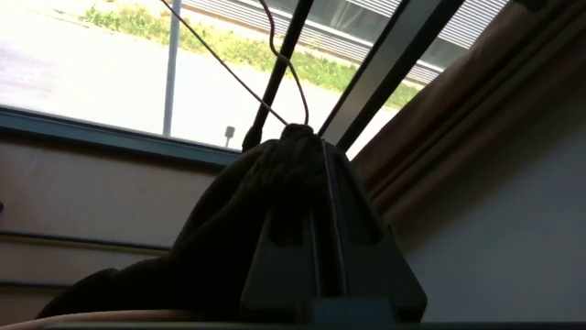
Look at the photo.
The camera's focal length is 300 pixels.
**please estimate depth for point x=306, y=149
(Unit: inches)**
4.1 in

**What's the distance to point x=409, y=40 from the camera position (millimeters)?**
497 mm

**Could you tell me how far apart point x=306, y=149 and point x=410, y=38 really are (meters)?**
0.488 m

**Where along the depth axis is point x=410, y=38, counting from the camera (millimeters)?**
498 mm

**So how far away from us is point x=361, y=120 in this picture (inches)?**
24.0 in

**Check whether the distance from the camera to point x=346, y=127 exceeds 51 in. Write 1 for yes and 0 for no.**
0

